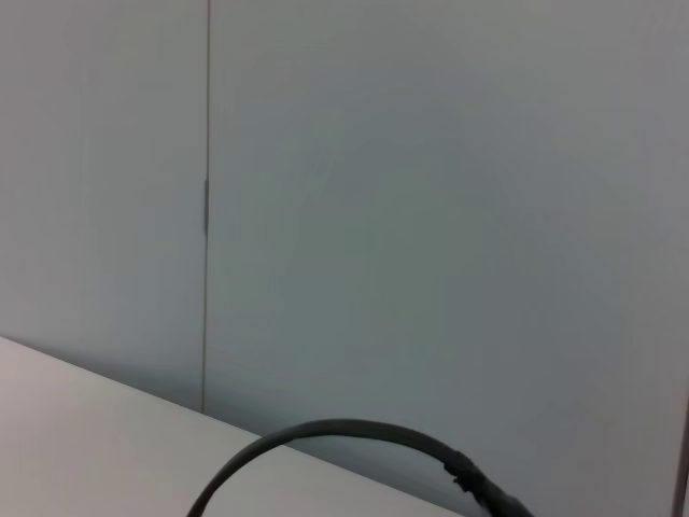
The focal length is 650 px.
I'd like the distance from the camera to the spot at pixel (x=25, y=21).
approx. 0.643 metres
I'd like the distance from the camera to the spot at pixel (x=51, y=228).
approx. 0.669 metres
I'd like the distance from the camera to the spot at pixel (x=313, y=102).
approx. 0.490 metres
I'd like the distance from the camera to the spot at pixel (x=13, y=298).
approx. 0.716 metres
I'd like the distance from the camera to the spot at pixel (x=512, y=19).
approx. 0.401 metres
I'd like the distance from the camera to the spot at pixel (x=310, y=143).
approx. 0.497 metres
